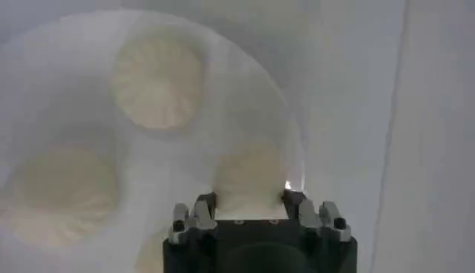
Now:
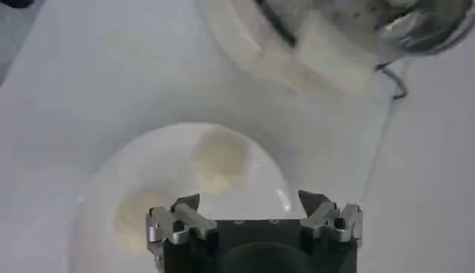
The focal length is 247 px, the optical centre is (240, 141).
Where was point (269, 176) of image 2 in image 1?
[248, 78]
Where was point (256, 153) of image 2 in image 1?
[217, 44]
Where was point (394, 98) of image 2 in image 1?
out of view
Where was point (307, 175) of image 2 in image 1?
[308, 69]
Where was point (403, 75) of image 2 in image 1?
out of view
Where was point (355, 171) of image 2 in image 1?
[377, 52]
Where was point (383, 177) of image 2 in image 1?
[419, 52]
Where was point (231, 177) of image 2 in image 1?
[189, 93]
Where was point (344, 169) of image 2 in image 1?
[360, 51]
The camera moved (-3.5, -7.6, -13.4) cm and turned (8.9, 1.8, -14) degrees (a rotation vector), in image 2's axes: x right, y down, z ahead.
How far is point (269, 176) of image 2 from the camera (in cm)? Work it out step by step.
In image 1: (248, 78)
Lens distortion: small
Corrected for the turn = (248, 78) rotated by (-8.9, -1.8, 14) degrees = (250, 120)
Parallax in y = 120 − 176 = -56 px
Pixels from centre = 120 − 141 = -21 px
Depth = (focal length × move down − pixels from centre × move ahead) / parallax = (247 × (-7.6) − (-21) × (-13.4)) / (-56) = (-1877.2 − 281.4) / (-56) = -2158.6 / (-56) = 38.5 cm
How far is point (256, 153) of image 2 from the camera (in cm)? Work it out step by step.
In image 1: (217, 44)
Lens distortion: small
Corrected for the turn = (217, 44) rotated by (-8.9, -1.8, 14) degrees = (229, 82)
Parallax in y = 82 − 153 = -71 px
Pixels from centre = 82 − 141 = -59 px
Depth = (focal length × move down − pixels from centre × move ahead) / parallax = (247 × (-7.6) − (-59) × (-13.4)) / (-71) = (-1877.2 − 790.6) / (-71) = -2667.8 / (-71) = 37.6 cm
